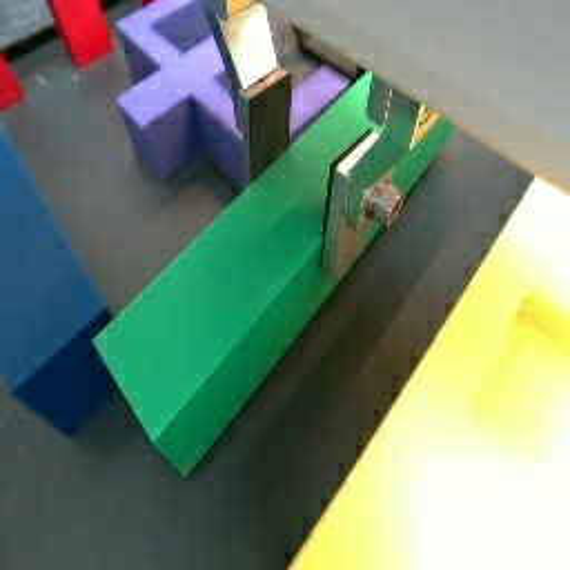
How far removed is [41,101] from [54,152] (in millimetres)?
53

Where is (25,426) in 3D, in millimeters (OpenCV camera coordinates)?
(-109, 45, 149)

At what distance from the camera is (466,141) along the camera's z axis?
0.715 ft

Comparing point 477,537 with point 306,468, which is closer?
point 477,537

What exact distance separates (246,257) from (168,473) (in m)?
0.073

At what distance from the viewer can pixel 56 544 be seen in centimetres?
12.9

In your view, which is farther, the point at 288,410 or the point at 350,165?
the point at 288,410

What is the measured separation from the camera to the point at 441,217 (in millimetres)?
191

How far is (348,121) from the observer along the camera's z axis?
15.4 cm

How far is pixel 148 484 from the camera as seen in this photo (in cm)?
13.7

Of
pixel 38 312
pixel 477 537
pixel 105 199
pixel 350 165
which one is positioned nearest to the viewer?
pixel 477 537

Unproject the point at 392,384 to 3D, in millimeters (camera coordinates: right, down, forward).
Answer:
(50, 31, 151)

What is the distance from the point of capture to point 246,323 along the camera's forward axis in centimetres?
11.5

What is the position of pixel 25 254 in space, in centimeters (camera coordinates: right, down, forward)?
(-10.5, -1.0, 14.3)

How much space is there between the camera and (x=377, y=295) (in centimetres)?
17.1

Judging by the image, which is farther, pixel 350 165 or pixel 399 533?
pixel 350 165

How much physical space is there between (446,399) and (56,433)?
0.152 m

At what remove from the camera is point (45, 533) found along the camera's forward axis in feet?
0.429

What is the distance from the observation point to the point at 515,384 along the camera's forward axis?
103 mm

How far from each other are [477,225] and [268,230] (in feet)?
0.411

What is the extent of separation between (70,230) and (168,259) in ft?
0.208

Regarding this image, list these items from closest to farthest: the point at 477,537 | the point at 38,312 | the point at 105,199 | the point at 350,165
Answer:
the point at 477,537 < the point at 350,165 < the point at 38,312 < the point at 105,199

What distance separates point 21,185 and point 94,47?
159 millimetres
